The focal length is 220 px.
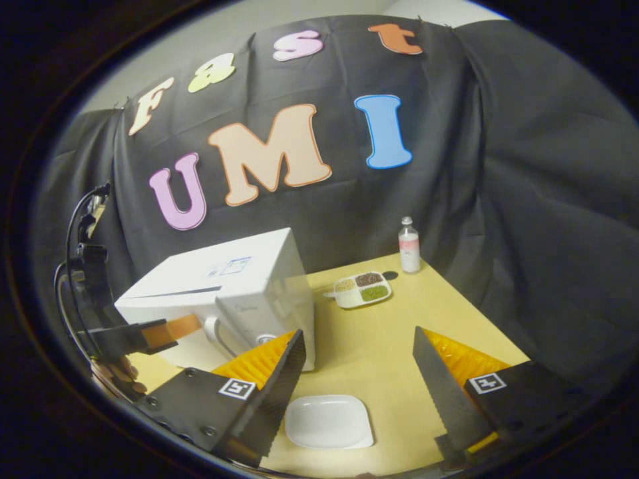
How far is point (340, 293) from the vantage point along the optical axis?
0.576 metres

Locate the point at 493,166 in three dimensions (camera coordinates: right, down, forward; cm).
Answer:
(61.3, -31.6, 53.5)

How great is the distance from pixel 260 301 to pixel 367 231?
50.6 cm

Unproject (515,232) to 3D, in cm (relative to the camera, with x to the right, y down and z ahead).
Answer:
(67.7, -3.6, 50.8)

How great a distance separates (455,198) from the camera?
64.8cm

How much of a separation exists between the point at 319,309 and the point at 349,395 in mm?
294

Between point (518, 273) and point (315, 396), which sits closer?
point (315, 396)

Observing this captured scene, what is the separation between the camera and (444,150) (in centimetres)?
57.6

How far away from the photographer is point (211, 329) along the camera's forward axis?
0.826 ft

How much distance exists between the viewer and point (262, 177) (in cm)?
63.4

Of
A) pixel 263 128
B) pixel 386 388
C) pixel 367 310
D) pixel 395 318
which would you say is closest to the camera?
pixel 386 388

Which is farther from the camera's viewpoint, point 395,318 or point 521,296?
point 521,296

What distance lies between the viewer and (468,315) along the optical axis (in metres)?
0.355

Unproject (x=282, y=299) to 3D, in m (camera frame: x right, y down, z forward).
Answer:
(-0.060, 0.105, 0.317)

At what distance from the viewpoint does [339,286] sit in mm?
612

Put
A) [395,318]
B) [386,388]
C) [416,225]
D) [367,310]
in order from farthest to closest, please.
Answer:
[416,225] > [367,310] > [395,318] > [386,388]

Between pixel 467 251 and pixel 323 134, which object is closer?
pixel 323 134

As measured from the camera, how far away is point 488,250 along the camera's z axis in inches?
25.98

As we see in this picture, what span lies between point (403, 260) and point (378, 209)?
0.688ft

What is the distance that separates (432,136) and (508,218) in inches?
16.94

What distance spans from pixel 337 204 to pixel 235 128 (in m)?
0.459

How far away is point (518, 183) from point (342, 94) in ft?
2.198

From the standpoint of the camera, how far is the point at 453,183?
0.633 metres
